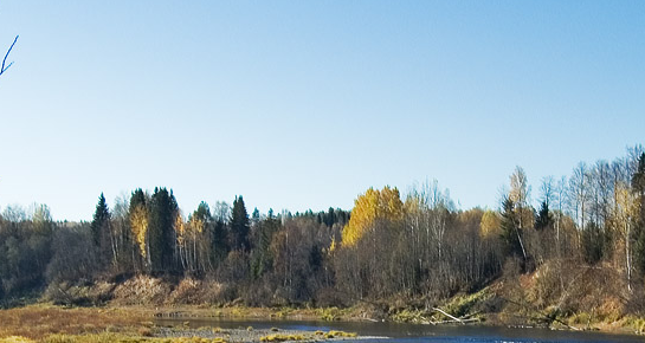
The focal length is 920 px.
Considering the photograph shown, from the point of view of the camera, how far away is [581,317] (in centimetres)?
7081

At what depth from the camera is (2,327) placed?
55378mm

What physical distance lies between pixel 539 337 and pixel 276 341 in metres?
17.3

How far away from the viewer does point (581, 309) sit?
73.2 meters

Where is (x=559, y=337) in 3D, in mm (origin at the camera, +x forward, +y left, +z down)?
(58694, -15482, 10859)

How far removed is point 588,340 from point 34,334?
33013 mm

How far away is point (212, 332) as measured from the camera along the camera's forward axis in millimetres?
62048

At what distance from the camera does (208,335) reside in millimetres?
59266

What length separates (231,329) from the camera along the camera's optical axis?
6831 centimetres

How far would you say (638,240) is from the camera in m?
74.8

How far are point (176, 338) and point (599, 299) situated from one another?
36.9 metres

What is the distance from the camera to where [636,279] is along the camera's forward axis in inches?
2786

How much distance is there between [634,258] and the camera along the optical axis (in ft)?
245

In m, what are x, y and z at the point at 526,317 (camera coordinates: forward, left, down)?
(74.96, -16.93, 12.14)

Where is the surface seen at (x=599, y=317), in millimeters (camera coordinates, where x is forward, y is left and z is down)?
(69598, -21522, 11328)
